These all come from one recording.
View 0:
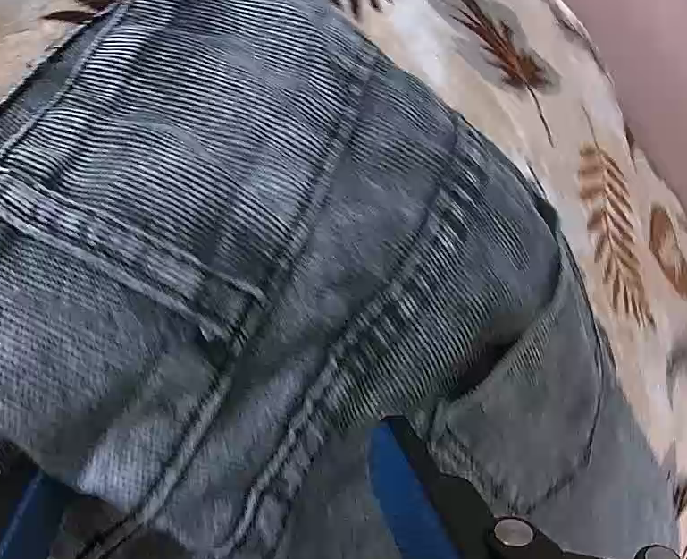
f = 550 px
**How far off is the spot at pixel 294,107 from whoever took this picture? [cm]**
12.0 centimetres.

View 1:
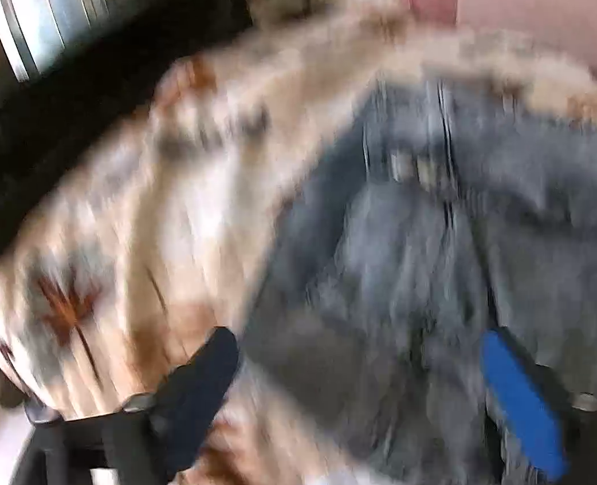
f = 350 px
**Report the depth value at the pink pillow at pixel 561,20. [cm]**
39.5 centimetres.

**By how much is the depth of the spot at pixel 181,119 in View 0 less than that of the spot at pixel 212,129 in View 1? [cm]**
22.4 centimetres.

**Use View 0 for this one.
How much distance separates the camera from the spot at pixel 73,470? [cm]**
8.5 centimetres.

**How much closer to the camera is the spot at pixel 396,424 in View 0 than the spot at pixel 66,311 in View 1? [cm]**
11.7 centimetres.

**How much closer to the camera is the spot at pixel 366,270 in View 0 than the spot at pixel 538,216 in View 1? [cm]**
8.6 centimetres.

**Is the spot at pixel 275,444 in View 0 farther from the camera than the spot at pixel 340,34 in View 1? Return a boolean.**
False

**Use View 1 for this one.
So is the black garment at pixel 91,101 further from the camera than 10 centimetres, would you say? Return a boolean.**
True

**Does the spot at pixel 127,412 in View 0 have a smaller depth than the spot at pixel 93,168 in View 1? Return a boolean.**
True

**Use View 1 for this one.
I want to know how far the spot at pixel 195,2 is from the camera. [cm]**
39.6 centimetres.

